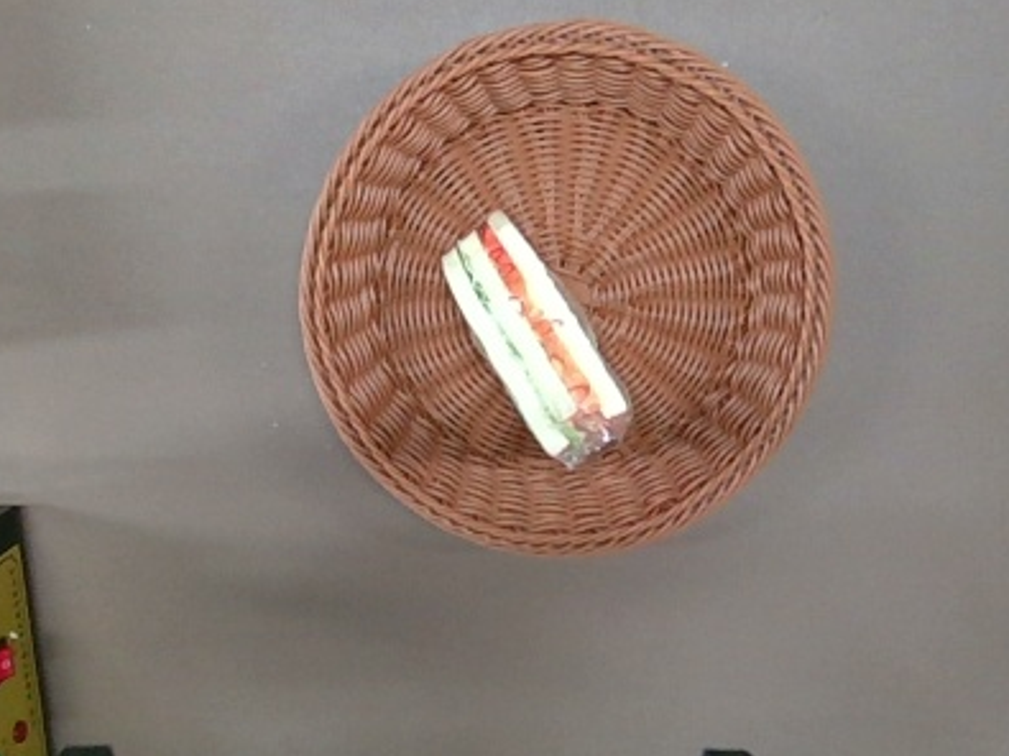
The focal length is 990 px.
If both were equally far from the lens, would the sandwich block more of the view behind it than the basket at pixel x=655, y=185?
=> No.
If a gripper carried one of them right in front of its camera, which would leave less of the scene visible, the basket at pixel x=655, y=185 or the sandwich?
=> The basket.
